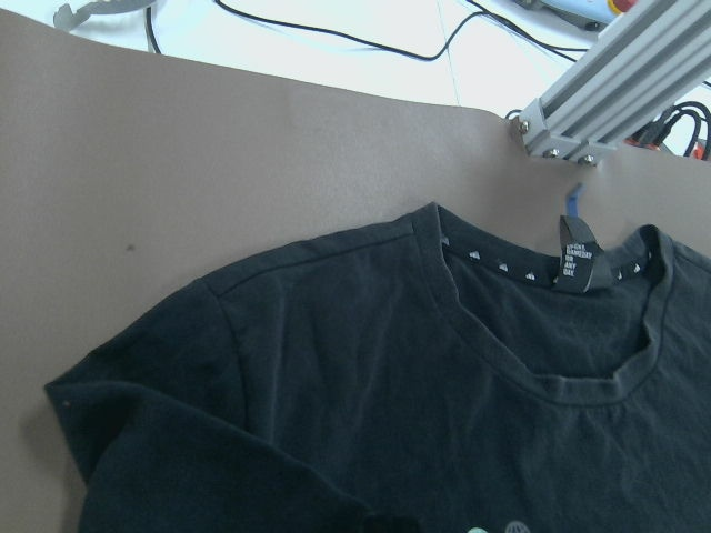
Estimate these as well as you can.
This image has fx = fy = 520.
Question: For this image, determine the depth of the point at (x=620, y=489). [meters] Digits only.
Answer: 0.29

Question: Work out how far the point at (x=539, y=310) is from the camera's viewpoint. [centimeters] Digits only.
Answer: 32

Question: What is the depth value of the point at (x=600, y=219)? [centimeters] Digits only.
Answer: 37

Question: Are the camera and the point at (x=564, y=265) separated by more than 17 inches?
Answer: No.

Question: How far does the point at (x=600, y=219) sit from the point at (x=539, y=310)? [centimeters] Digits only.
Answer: 10

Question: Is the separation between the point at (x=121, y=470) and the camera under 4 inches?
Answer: No.

